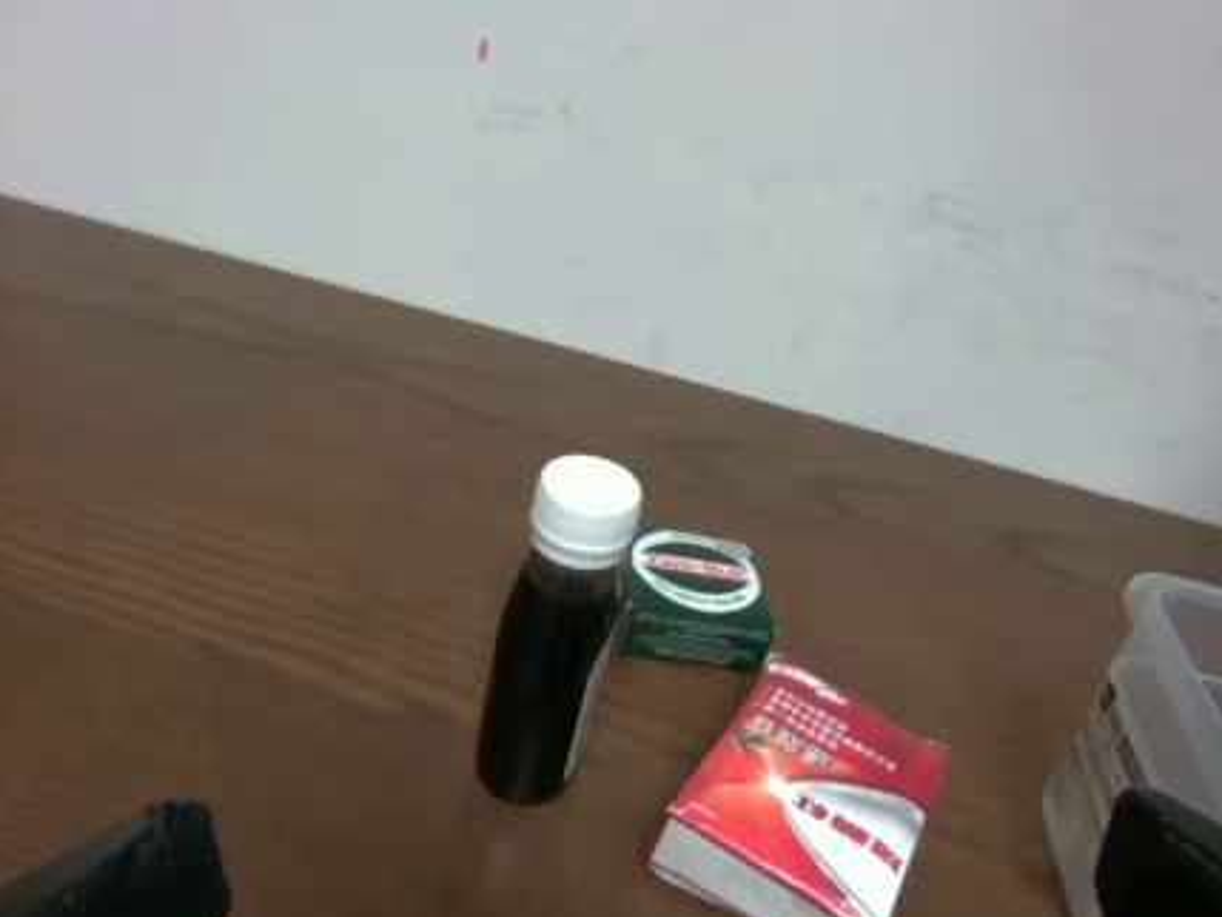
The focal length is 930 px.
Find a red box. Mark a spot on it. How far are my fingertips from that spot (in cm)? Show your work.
Where the fingertips would meet: pixel (631, 842), depth ≈ 9.5 cm
Red box: pixel (787, 841), depth ≈ 26.8 cm
Ahead = object depth − fingertip depth = 26.8 − 9.5 = 17.3 cm
Right of the fingertips ≈ 4.4 cm
Down from the fingertips ≈ 6.1 cm
Straight-line distance = √(ahead² + right² + down²) = √(17.3² + 4.4² + 6.1²) = 18.9 cm
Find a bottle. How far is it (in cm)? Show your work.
Position in the image: (554, 645)
Edges: (502, 616), (612, 644)
Size in the image = √((612 − 502)² + (644 − 616)²) = 114 px
Actual size ≈ 3.4 cm
Depth = focal length × actual size ÷ size in the image = 930 × 3.4 ÷ 114 = 27.7 cm
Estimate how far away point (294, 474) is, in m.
0.433
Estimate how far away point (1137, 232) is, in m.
0.534
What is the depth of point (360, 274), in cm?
62.6
